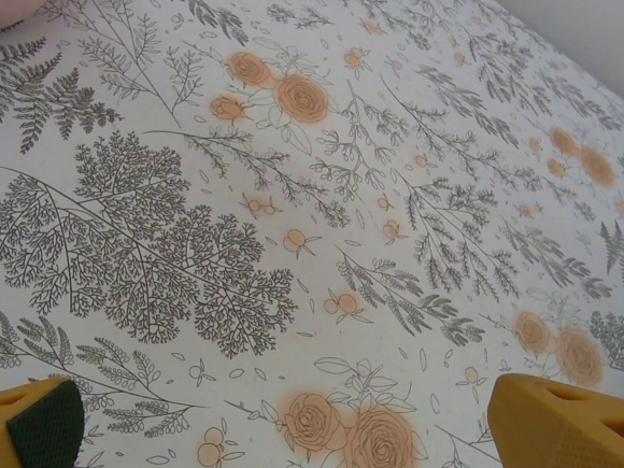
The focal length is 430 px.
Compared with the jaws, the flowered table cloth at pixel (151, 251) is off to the left.
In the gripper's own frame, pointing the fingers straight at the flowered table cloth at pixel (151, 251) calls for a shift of 6.7 cm to the left and 2.6 cm down.
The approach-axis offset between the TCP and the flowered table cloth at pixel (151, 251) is 12.3 cm.
